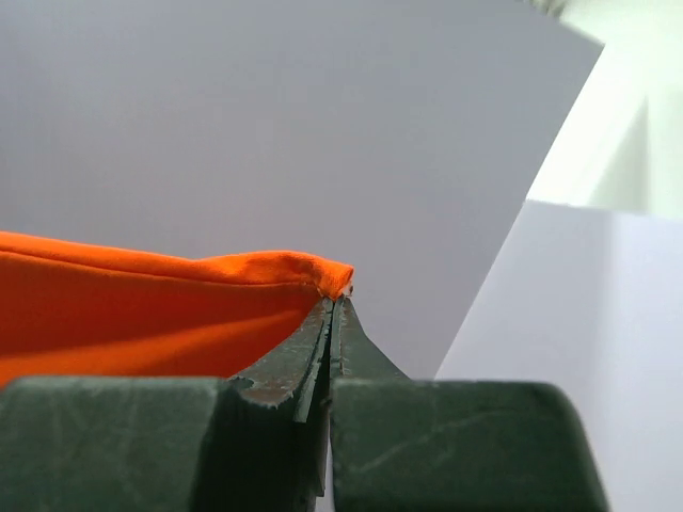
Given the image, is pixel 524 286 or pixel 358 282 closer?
pixel 524 286

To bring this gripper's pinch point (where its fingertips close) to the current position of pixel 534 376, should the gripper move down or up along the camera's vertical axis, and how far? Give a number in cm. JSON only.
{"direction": "down", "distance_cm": 15.9}

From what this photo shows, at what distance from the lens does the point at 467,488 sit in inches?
1.14

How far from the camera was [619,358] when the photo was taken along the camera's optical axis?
477 mm

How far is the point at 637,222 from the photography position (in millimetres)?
537

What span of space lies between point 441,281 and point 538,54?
18.36 inches

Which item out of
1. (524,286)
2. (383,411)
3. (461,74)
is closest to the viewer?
(383,411)

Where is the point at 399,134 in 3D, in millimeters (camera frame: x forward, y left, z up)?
(807, -96, 229)

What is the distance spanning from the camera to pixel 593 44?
770mm

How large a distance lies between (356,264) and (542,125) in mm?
450

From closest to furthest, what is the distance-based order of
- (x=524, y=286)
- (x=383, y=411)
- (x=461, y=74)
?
(x=383, y=411) → (x=524, y=286) → (x=461, y=74)

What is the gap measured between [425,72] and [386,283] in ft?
1.37

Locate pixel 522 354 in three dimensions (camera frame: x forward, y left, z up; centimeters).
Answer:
(64.9, -26.8, -15.7)

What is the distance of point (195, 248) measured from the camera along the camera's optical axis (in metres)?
0.85

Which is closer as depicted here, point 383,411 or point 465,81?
point 383,411

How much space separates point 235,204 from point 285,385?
0.80 metres

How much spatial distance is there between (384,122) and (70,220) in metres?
0.66

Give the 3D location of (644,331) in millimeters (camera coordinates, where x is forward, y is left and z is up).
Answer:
(463, -328, -86)

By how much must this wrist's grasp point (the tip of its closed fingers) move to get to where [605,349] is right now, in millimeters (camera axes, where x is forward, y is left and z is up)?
(351, -313, -96)

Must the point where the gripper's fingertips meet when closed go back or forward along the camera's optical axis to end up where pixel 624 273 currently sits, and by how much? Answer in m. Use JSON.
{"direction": "forward", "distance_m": 0.373}

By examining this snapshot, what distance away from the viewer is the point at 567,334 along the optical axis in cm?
57.3

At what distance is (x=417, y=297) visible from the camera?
2.881ft

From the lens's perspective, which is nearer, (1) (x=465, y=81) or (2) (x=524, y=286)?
(2) (x=524, y=286)

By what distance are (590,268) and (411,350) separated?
42.2 cm

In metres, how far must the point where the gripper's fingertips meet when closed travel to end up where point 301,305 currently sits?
0.02

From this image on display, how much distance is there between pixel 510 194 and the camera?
0.83m

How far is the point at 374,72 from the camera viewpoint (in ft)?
2.57
